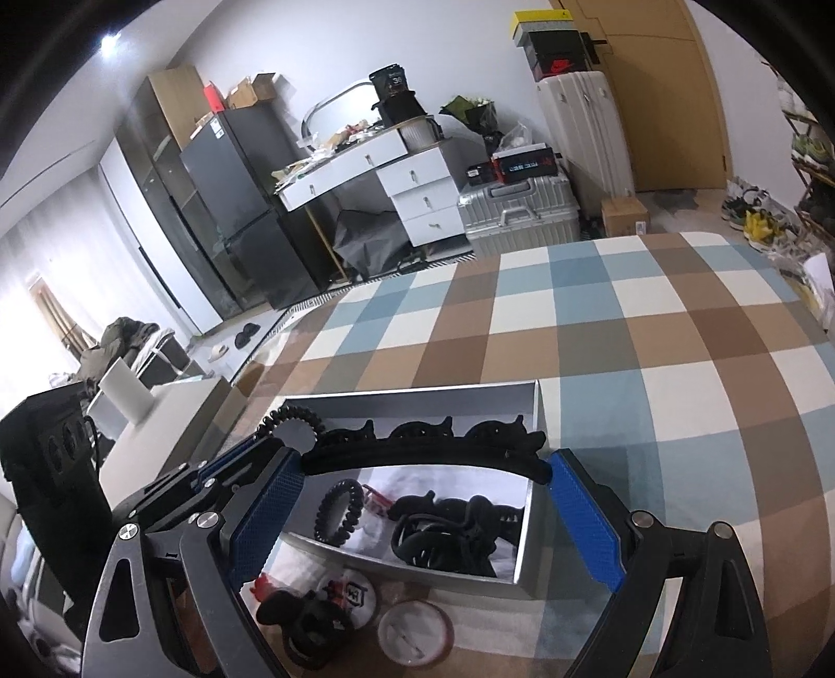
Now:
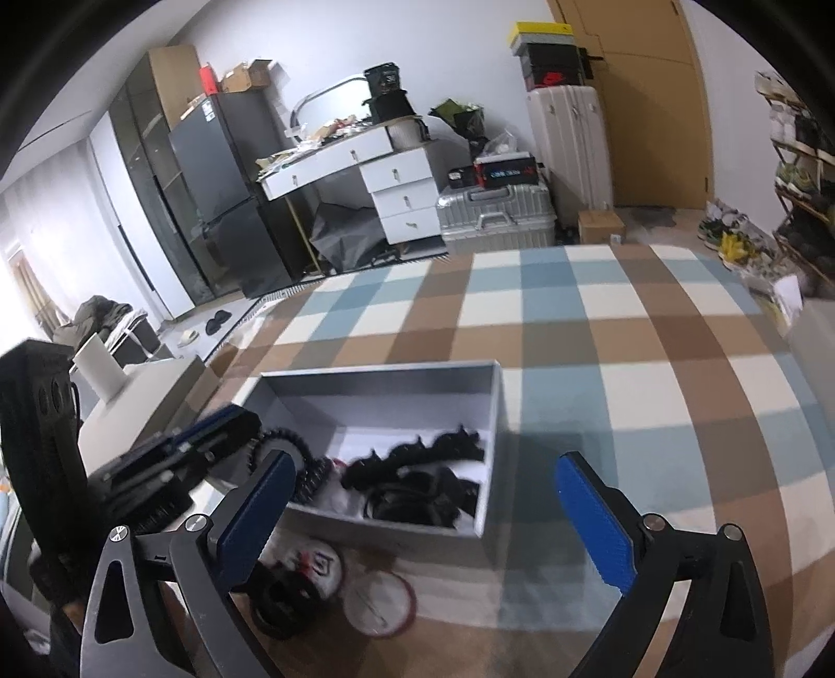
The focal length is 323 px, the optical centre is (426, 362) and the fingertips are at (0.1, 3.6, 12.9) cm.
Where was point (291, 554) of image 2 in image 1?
[324, 584]
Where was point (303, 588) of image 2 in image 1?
[336, 618]
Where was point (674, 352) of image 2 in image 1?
[715, 349]
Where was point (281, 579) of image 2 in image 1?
[313, 610]
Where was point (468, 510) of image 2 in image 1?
[508, 537]
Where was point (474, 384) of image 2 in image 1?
[510, 403]
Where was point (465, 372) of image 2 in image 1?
[498, 390]
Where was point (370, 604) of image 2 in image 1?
[405, 635]
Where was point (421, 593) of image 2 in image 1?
[458, 623]
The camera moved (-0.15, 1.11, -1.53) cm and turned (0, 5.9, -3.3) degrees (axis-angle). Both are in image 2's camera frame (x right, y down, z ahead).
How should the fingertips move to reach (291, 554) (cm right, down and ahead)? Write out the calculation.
Same point in image 1: (324, 584)
Lens distortion: too large to triangulate
Depth by eye ≈ 17.0 cm
Right of the camera ≈ -8.8 cm
Down from the camera ≈ 12.6 cm
Offset = (right, down, depth) - fingertips = (-8.8, 12.6, 17.0) - (0.1, 3.6, 12.9) = (-8.9, 9.0, 4.1) cm
Would the fingertips close on that exact spot? no
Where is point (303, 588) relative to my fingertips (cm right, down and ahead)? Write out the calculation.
Same point in image 1: (336, 618)
Lens distortion: too large to triangulate
Depth by eye ≈ 13.9 cm
Right of the camera ≈ -7.0 cm
Down from the camera ≈ 12.8 cm
Offset = (right, down, depth) - fingertips = (-7.0, 12.8, 13.9) - (0.1, 3.6, 12.9) = (-7.1, 9.2, 1.0) cm
Would the fingertips close on that exact spot? no
